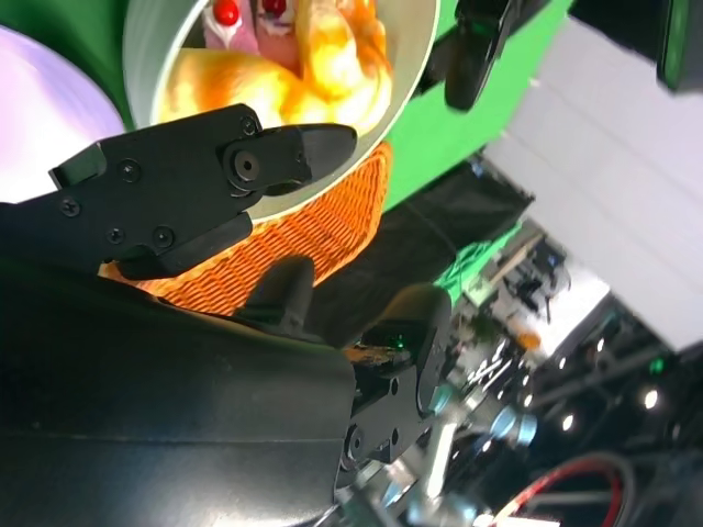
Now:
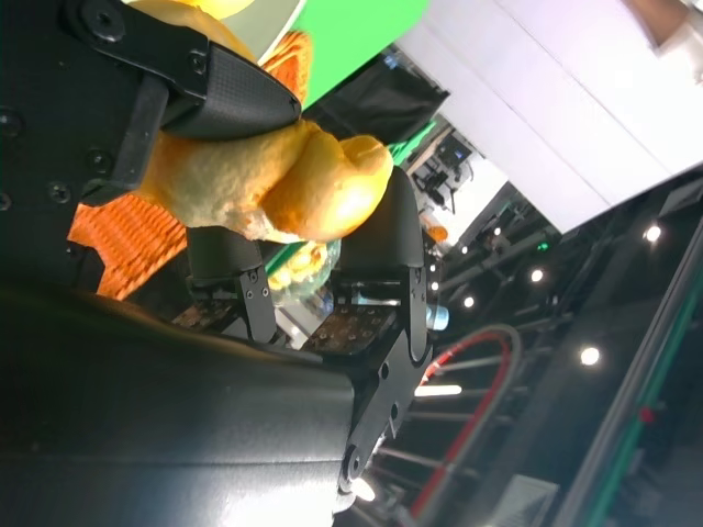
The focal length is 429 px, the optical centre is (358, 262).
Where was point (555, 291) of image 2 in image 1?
[675, 420]
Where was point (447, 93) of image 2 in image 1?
[532, 198]
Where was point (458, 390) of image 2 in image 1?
[556, 525]
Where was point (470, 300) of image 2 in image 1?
[569, 421]
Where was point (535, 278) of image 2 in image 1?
[649, 402]
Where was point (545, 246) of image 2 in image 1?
[659, 365]
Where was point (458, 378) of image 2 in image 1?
[556, 513]
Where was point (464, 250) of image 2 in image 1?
[561, 363]
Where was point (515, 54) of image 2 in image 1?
[609, 163]
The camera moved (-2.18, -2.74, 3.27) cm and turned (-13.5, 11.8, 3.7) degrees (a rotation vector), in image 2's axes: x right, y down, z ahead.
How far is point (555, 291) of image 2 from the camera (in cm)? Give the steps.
Same point in image 1: (675, 420)
Lens distortion: small
Without the rotation = (675, 420) rotated by (13.5, -11.8, -3.7) degrees = (549, 287)
Disparity in x = 549 − 555 = -6 px, too small to triangulate
Estimated depth ≈ 474.8 cm
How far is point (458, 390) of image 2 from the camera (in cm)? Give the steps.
Same point in image 1: (556, 525)
Lens distortion: small
Without the rotation = (556, 525) rotated by (13.5, -11.8, -3.7) degrees = (454, 381)
Disparity in y = 381 − 390 = -9 px, too small to triangulate
Estimated depth ≈ 490.2 cm
